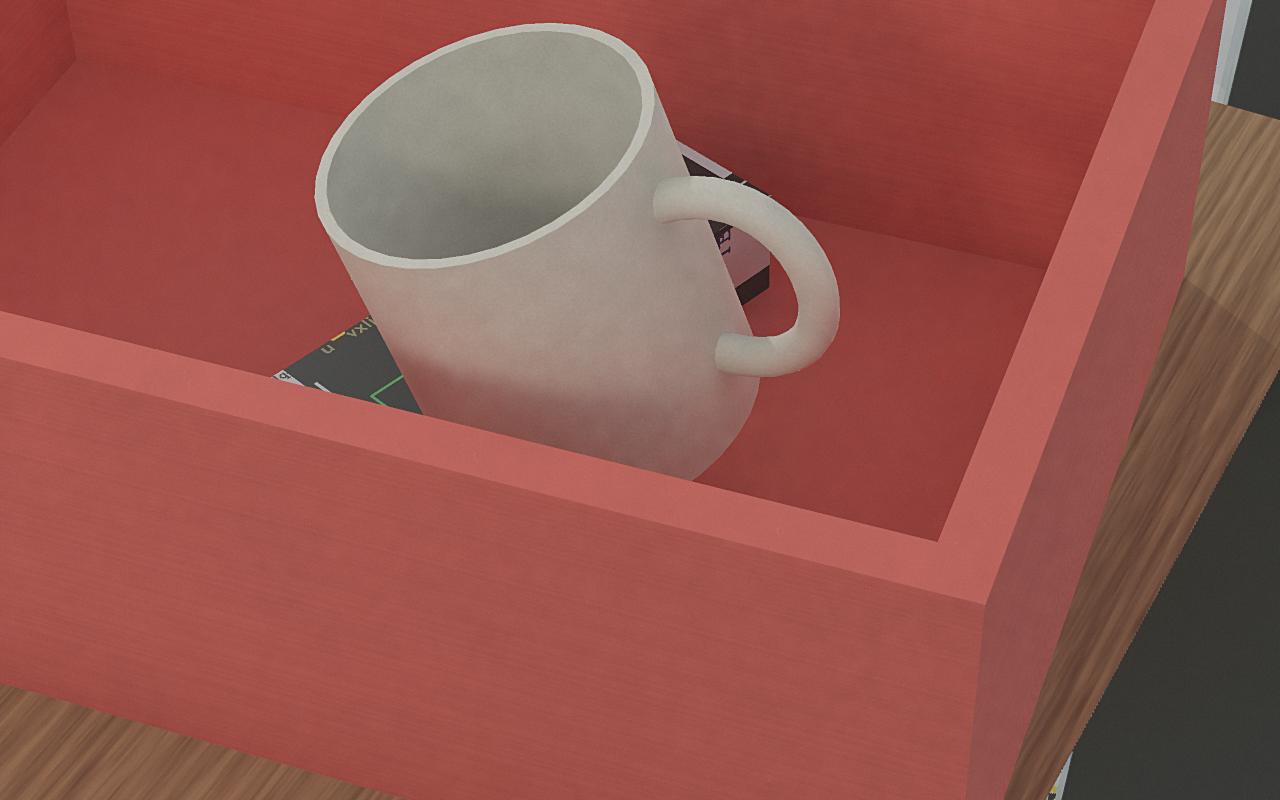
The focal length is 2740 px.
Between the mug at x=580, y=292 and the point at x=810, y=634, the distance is 0.101 m.
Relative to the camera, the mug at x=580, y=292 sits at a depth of 0.630 m.
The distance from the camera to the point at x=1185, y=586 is 1.694 m.
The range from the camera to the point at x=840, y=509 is 0.745 m.
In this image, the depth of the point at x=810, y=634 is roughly 0.584 m.
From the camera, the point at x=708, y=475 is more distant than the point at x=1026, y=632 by 0.115 m.
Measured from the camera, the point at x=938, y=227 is 0.822 m away.
